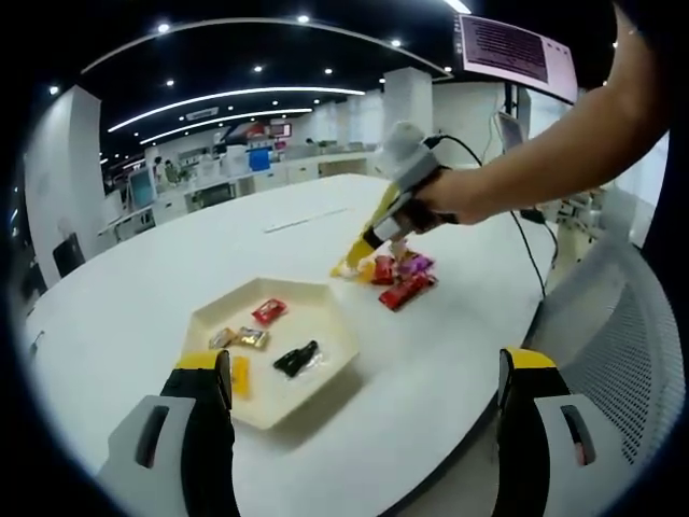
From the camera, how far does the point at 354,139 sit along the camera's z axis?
5.911 m

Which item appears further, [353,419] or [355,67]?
[355,67]

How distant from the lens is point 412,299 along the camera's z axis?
31.7 cm

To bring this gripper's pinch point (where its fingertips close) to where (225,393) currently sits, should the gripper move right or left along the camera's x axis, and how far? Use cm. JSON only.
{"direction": "left", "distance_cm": 5.8}

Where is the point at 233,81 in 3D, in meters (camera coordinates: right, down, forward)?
(-2.711, -3.745, 3.186)

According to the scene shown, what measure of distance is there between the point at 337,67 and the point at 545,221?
203.64 inches

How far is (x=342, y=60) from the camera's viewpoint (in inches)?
133.14

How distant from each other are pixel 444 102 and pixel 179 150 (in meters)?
7.438

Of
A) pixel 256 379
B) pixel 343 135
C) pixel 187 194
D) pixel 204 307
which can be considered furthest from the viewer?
pixel 343 135

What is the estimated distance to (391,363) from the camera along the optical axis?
0.736ft

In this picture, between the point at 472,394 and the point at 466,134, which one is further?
the point at 466,134

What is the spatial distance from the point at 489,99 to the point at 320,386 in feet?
17.373

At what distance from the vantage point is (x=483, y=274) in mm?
363

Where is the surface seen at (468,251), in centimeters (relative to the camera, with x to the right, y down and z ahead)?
(22.7, -1.1, 43.9)

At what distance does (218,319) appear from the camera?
262 mm

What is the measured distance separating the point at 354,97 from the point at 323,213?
21.292ft

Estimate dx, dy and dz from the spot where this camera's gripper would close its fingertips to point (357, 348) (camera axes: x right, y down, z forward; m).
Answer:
(0.001, 0.036, 0.078)

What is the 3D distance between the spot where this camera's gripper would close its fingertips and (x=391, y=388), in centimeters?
11.2

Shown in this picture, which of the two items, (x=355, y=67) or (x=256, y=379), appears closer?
(x=256, y=379)

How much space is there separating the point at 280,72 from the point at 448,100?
3781mm

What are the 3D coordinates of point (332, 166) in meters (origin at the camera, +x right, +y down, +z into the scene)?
(-0.432, -1.401, 3.323)

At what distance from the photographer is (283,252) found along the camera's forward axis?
459 millimetres

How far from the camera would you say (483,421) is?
14.8 cm

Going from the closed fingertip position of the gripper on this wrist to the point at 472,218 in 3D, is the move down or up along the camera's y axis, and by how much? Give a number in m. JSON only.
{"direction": "up", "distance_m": 0.097}

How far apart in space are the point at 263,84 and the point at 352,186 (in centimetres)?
510.7

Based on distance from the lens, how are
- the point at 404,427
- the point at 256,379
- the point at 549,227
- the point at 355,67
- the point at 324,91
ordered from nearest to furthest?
the point at 404,427
the point at 256,379
the point at 549,227
the point at 355,67
the point at 324,91

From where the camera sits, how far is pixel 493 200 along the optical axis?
21.4cm
